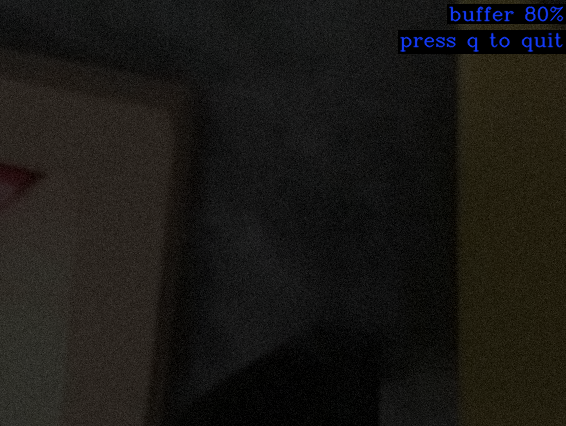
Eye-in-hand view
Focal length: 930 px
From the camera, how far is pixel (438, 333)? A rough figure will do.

In this image, the depth of pixel (438, 333) is roughly 11 cm.

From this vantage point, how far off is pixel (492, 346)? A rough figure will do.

The distance between the lens and pixel (492, 346) is 10 cm.

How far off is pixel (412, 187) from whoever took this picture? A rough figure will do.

The z-distance from the camera to pixel (412, 187) is 11 cm.

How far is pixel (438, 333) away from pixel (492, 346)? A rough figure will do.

The 3D distance between pixel (438, 333) and pixel (492, 346) comes to 1 cm.

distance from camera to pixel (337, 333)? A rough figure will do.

The z-distance from the camera to pixel (337, 333) is 11 cm.

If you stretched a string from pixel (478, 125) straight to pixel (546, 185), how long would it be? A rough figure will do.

Pixel (478, 125) and pixel (546, 185) sit about 1 cm from each other.

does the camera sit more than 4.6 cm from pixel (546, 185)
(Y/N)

Y

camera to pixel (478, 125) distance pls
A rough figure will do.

From where the picture was taken, pixel (478, 125) is about 10 cm away.

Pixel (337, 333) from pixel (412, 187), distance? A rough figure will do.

The 3D distance between pixel (337, 333) and pixel (412, 187) comes to 2 cm.

